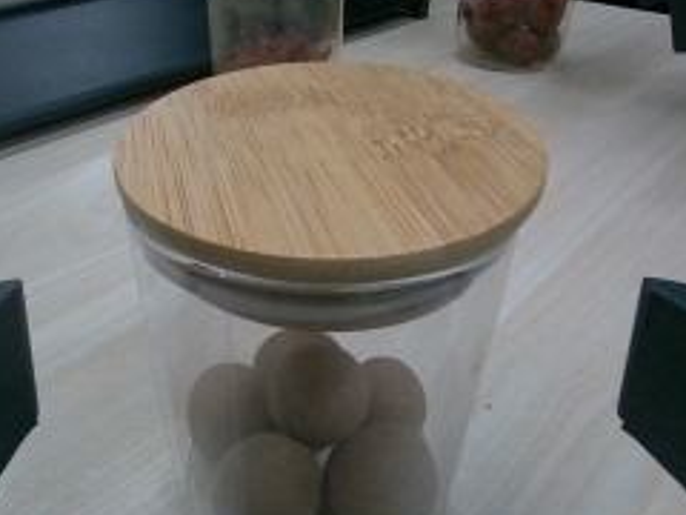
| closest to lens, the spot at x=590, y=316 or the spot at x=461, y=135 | spot at x=461, y=135 |
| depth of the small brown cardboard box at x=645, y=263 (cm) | No small brown cardboard box in this image. |
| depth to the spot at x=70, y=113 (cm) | 29.5 |
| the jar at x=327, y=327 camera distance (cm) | 8.3 |
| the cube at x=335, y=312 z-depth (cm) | Can't see any cube. |
